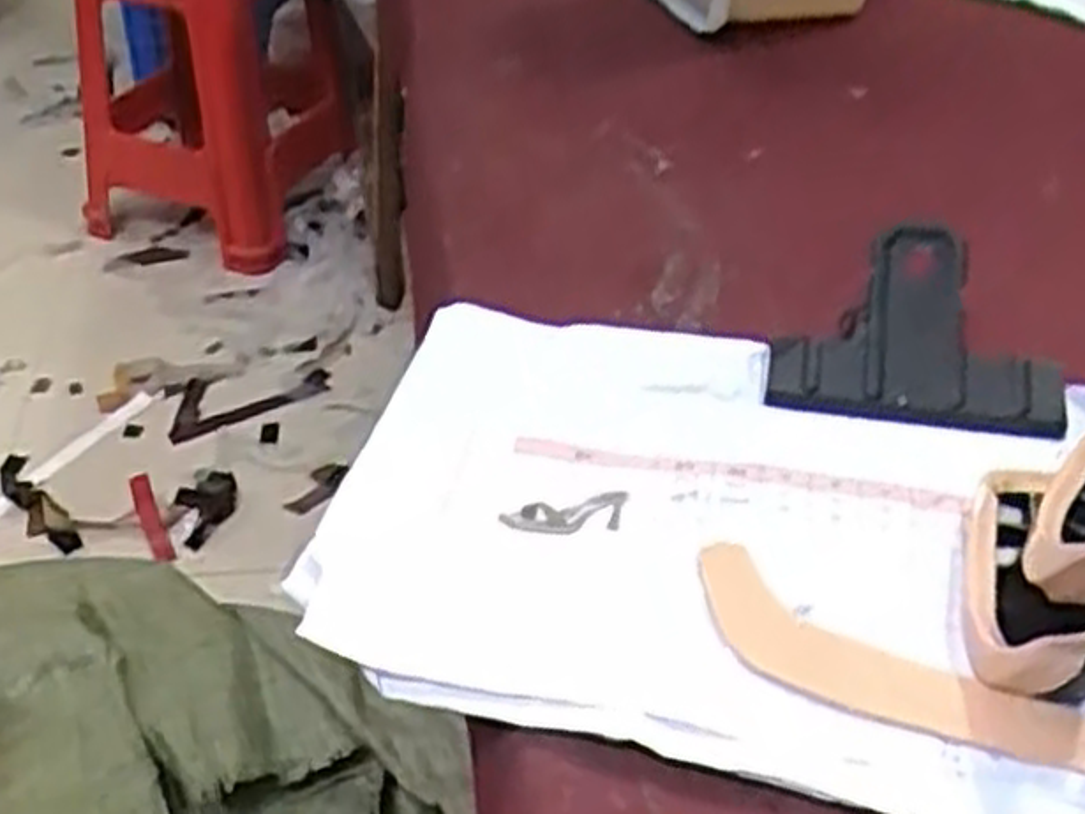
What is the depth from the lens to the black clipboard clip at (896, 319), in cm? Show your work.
Edges: (770, 346), (1065, 380)
True span parallel to the image plane ≈ 12.7 cm
Span in the image = √((1065 - 770)² + (380 - 346)²) = 297 px
Focal length ≈ 1280 px
Depth = focal length · true span / span in the image = 1280 · 12.7 / 297 = 54.7 cm
